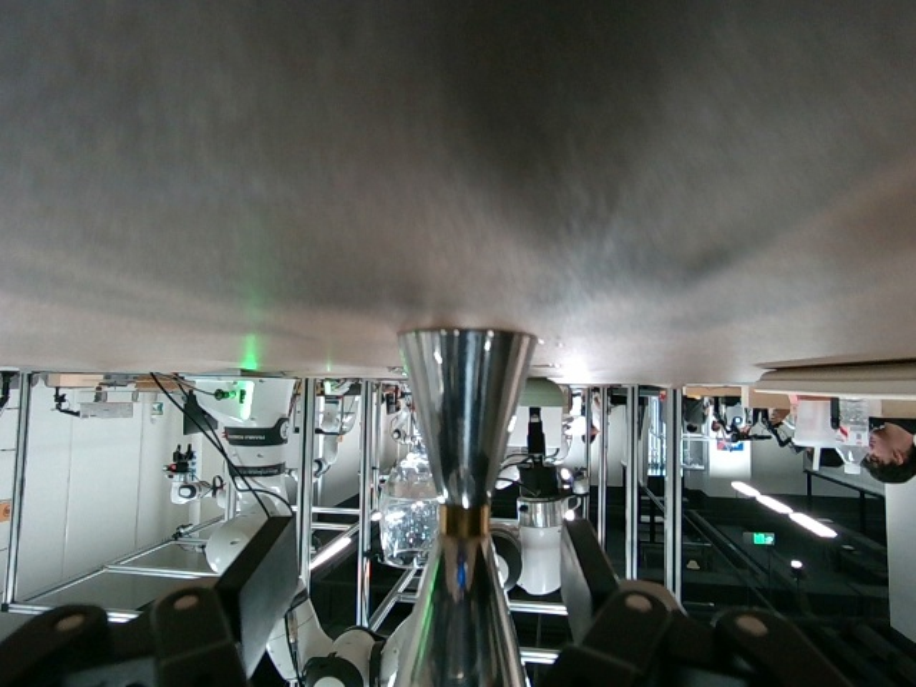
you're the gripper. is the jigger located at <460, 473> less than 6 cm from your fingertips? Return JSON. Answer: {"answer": true}
